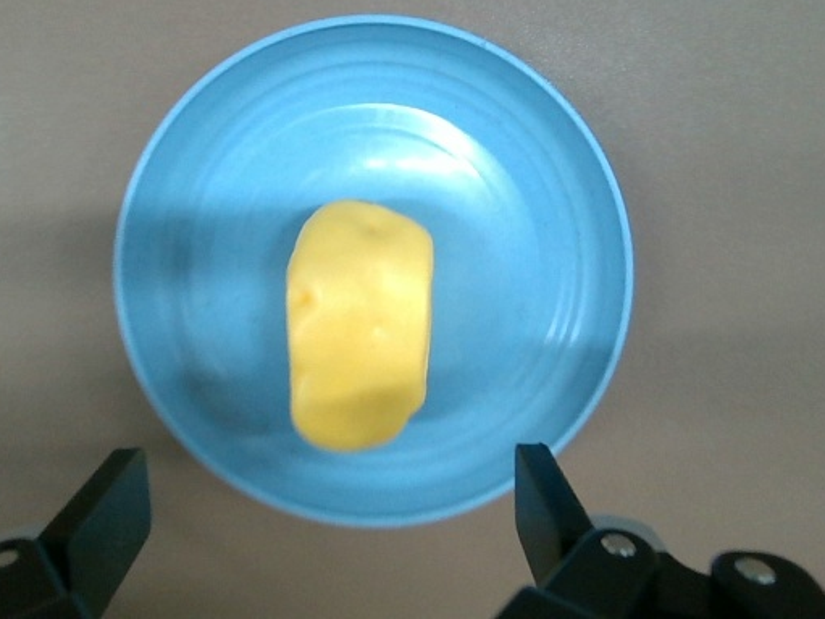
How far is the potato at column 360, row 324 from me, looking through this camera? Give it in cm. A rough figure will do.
22 centimetres
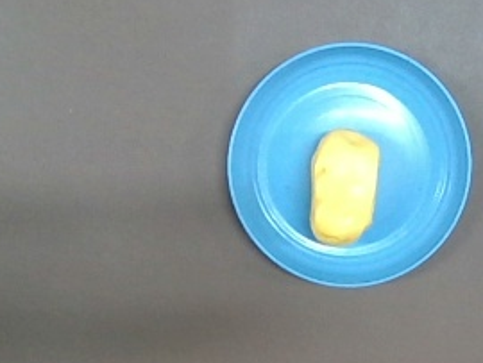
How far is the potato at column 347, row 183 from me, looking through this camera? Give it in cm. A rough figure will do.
54 centimetres
